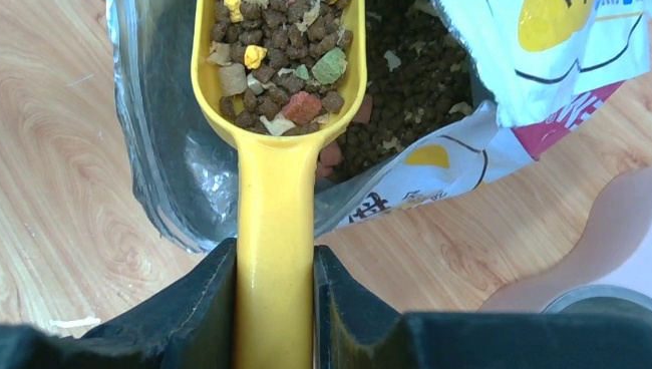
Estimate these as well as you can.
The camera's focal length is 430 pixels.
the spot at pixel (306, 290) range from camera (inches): 4.6
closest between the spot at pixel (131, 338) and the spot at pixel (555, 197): spot at pixel (131, 338)
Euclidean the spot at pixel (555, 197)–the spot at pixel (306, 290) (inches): 12.9
